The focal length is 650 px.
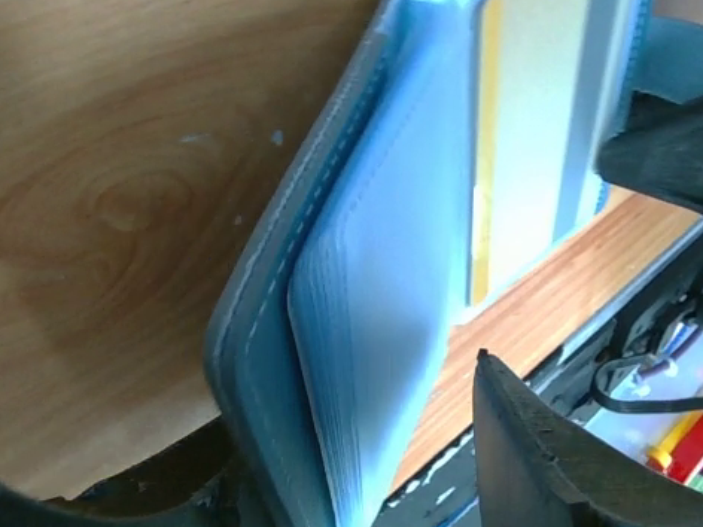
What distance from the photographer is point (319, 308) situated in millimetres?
96

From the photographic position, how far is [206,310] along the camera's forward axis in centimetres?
12.3

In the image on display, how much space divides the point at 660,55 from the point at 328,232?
122mm

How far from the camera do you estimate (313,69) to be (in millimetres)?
110

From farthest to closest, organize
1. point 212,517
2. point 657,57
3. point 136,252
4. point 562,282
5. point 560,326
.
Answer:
point 560,326, point 562,282, point 657,57, point 136,252, point 212,517

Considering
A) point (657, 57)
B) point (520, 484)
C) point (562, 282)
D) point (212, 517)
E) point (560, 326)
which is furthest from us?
point (560, 326)

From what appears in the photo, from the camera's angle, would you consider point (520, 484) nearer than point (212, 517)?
No

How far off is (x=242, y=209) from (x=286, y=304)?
0.031m

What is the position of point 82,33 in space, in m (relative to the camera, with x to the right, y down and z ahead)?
(-0.033, -0.028, 0.084)

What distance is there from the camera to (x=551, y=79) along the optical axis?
5.61 inches

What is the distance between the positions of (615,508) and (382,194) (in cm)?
6.0

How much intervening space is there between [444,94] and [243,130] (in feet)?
0.119

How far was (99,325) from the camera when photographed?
4.26 inches

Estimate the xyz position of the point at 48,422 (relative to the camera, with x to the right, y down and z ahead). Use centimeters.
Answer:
(-5.1, 2.7, 11.1)

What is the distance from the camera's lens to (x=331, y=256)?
3.76 inches

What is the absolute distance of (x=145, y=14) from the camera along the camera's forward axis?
8.7 cm

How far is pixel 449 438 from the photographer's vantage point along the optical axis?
24.7cm

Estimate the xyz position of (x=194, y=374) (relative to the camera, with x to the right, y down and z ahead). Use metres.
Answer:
(-0.031, 0.022, 0.130)

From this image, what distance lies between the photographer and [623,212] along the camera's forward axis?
247mm

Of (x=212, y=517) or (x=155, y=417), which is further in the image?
(x=155, y=417)

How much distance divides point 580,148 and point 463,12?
0.234ft

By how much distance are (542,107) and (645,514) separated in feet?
0.346

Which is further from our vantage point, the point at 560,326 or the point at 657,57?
the point at 560,326
